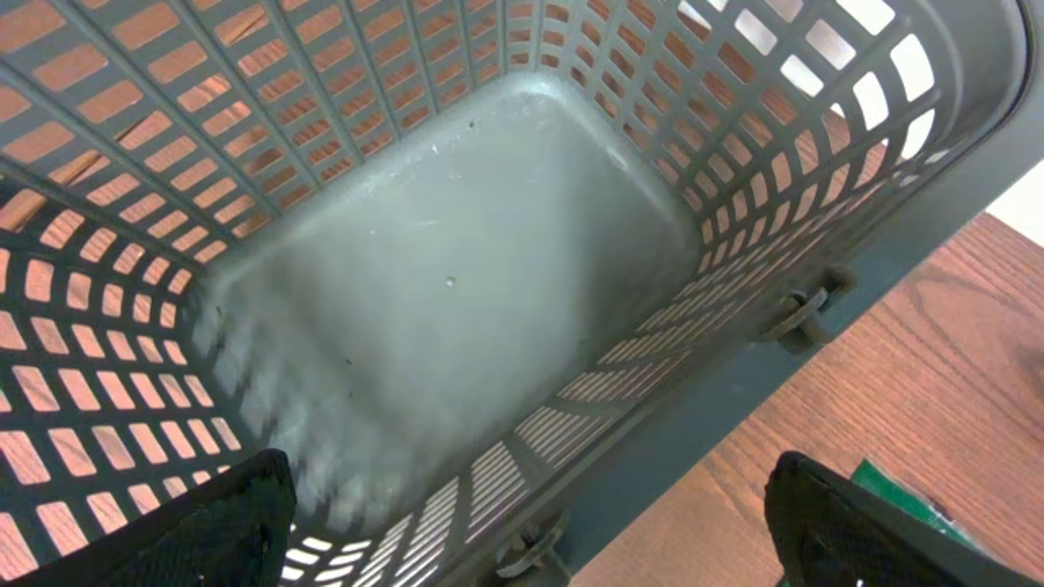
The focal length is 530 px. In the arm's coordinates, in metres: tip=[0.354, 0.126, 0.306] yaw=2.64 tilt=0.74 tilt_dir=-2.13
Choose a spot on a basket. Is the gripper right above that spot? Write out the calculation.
Basket: pixel (441, 294)
Where the gripper would land: (498, 457)
Offset right in the image: about -0.047 m
Offset up in the image: about 0.117 m
Image right, in the arm's axes = (cos(yaw), sin(yaw)) = (cos(2.64), sin(2.64)) = (-0.877, 0.481)
Image up, in the arm's axes = (-sin(yaw), cos(yaw)) = (-0.481, -0.877)
Move = offset right * image right + offset up * image up = -0.047 * (-0.877, 0.481) + 0.117 * (-0.481, -0.877) = (-0.015, -0.125) m
New position = tip + move = (0.354, 0.126) + (-0.015, -0.125) = (0.339, 0.001) m
Distance to move = sqrt((-0.015)^2 + (-0.125)^2) = 0.126 m
Lined up (within 0.02 m)? 0.126 >= 0.02, so no
